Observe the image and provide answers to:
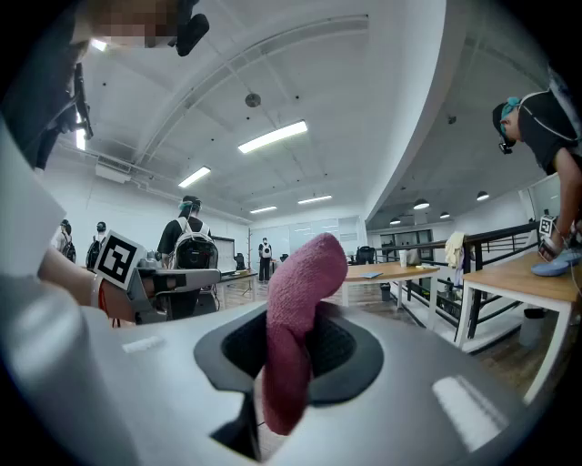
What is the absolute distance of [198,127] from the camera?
7.311 feet

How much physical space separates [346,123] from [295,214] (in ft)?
13.381

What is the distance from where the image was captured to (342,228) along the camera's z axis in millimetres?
5626

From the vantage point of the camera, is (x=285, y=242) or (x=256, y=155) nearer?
(x=256, y=155)

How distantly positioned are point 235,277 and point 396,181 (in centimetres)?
302.5

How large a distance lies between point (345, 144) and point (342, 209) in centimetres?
271.4

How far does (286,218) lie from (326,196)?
2243mm

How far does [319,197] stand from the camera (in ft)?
15.037

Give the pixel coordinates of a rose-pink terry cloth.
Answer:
(301, 299)

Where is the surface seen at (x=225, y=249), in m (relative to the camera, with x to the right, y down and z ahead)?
(-0.789, 0.201, 1.580)

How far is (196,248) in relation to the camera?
935 mm

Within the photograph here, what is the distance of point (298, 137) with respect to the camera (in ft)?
9.877

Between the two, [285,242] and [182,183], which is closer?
[182,183]

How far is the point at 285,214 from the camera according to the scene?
20.451 ft

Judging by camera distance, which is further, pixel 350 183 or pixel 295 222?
pixel 295 222

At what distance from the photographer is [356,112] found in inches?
84.59

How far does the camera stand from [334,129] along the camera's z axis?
2708mm

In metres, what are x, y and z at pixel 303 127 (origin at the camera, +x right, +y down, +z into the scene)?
(0.186, -1.559, 1.738)
